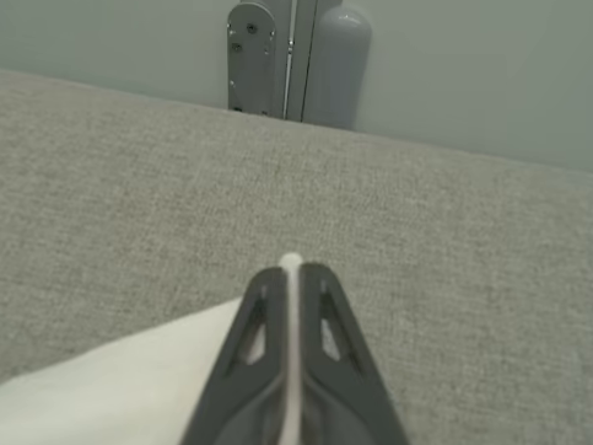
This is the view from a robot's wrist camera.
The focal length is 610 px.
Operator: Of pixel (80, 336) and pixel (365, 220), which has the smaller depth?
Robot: pixel (80, 336)
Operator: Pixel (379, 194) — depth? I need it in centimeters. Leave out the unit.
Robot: 18.3
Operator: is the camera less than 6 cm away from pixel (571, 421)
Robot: no
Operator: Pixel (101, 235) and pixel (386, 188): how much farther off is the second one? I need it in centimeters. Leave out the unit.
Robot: 3.2
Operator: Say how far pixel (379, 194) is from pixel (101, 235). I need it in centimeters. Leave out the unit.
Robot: 8.1
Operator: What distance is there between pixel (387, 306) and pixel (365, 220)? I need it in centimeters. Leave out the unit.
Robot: 3.2
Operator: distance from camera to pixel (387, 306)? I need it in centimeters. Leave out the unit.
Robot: 14.9
